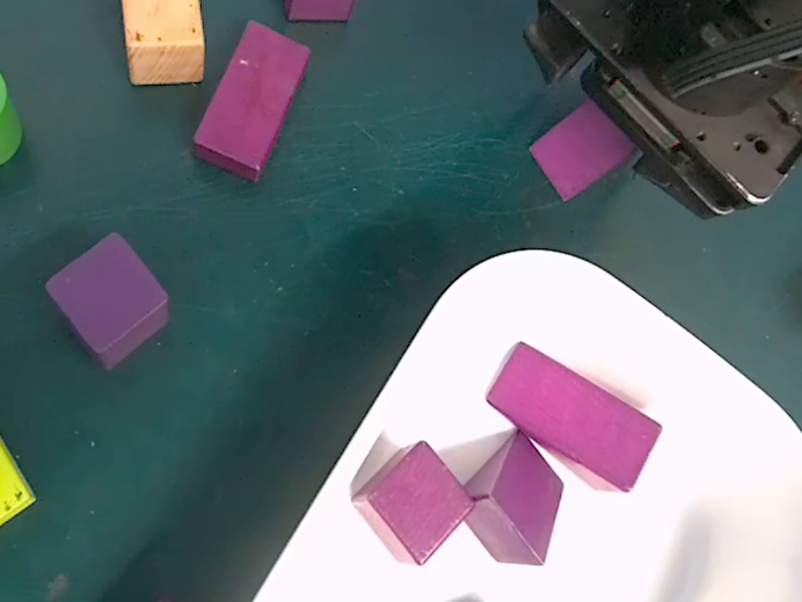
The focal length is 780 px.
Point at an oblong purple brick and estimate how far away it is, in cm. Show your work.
Location: (546, 398)
Opposite edges: (500, 372), (645, 462)
Apparent span = √((645 − 500)² + (462 − 372)²) = 171 px
True span ≈ 6.3 cm
Depth = focal length × true span ÷ apparent span = 780 × 6.3 ÷ 171 = 28.7 cm
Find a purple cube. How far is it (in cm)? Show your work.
Location: (106, 291)
Opposite edges: (78, 257), (143, 342)
Apparent span = √((143 − 78)² + (342 − 257)²) = 107 px
True span ≈ 3.4 cm
Depth = focal length × true span ÷ apparent span = 780 × 3.4 ÷ 107 = 24.8 cm
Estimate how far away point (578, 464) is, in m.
0.297
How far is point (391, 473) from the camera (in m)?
0.266
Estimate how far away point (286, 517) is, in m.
0.282
